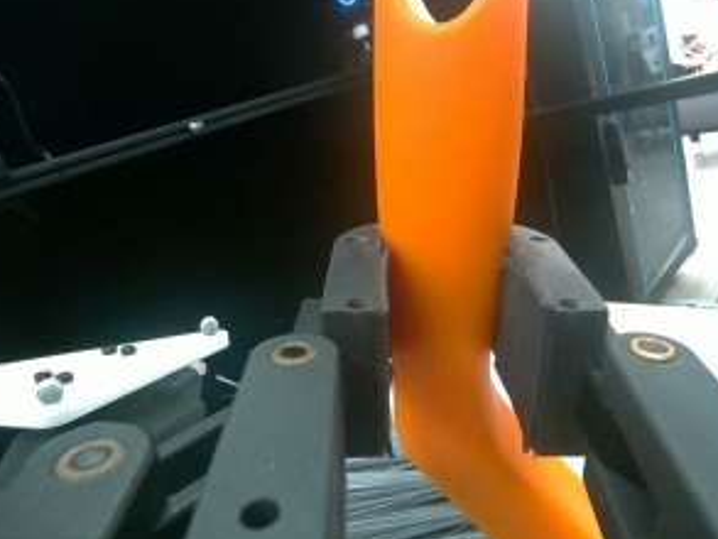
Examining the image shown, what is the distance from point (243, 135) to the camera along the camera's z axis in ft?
4.49

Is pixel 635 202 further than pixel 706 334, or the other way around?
pixel 635 202

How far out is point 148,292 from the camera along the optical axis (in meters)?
1.28

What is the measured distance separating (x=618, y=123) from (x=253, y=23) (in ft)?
3.44

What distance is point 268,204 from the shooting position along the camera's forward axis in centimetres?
141.8

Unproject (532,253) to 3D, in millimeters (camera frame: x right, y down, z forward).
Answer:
(32, -3, 94)

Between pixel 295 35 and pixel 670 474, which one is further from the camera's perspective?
pixel 295 35

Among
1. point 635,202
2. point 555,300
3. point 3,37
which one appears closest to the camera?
point 555,300

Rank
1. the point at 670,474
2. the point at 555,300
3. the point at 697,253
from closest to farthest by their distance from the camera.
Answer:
1. the point at 670,474
2. the point at 555,300
3. the point at 697,253

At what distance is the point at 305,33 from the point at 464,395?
1.52 meters

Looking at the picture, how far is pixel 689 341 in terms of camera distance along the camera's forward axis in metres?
0.49

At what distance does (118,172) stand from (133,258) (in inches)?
7.62

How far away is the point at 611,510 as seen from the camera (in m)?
0.07

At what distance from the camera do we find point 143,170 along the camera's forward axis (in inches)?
49.29

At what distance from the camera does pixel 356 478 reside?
45.3 cm

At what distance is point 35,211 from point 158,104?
1.194 feet

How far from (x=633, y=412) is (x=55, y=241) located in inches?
51.56

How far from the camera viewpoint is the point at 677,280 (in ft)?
6.30

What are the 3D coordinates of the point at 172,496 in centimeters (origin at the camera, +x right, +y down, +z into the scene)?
(-2.2, 2.8, 6.6)

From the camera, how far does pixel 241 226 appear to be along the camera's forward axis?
54.43 inches

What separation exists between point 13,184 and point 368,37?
34.72 inches

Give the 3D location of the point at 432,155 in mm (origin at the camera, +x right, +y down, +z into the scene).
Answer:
(12, -19, 88)

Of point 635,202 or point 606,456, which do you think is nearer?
point 606,456
